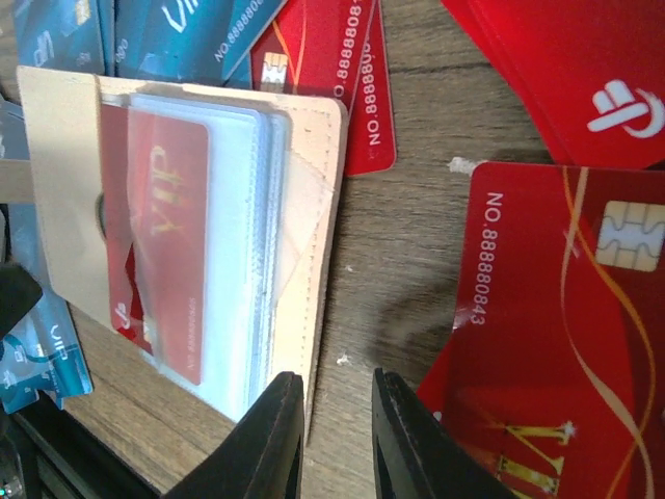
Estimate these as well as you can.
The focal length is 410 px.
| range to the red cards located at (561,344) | 2.9 inches. |
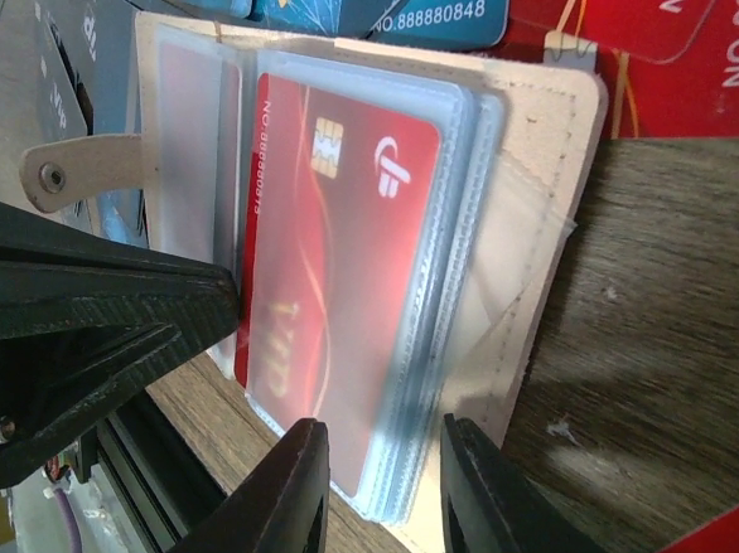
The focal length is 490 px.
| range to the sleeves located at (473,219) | 3.2 inches. |
